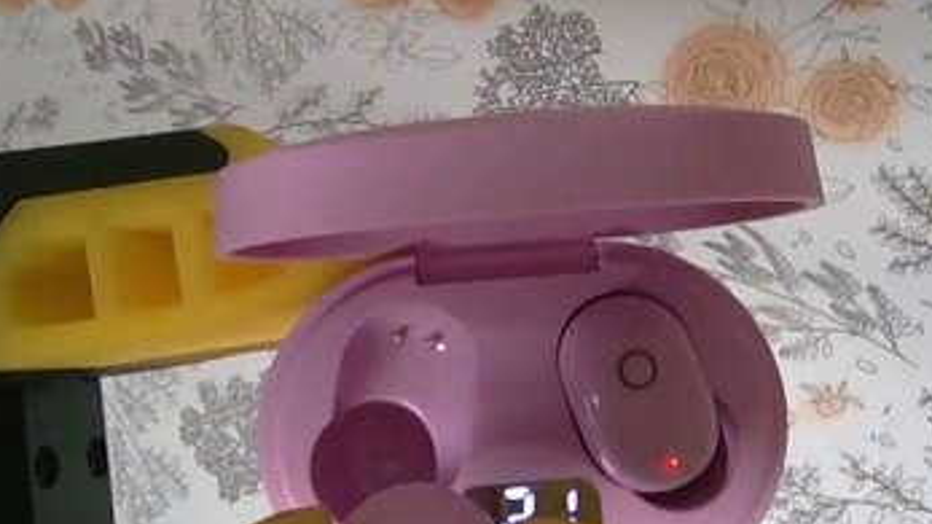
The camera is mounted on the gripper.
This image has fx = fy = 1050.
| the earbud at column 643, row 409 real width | 14 mm |
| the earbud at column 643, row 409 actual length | 21 mm |
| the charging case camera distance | 117 mm |
